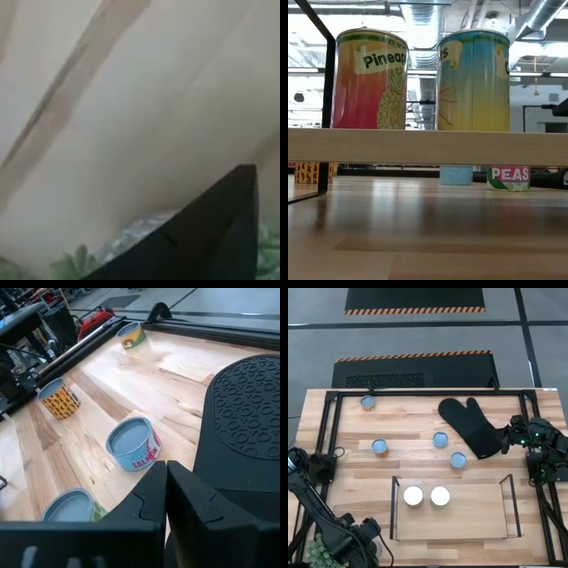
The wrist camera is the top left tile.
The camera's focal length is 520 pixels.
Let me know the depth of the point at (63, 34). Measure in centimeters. 20.7 cm from the camera.
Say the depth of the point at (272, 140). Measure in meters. That's 0.206 m.
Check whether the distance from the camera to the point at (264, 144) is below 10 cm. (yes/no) No.
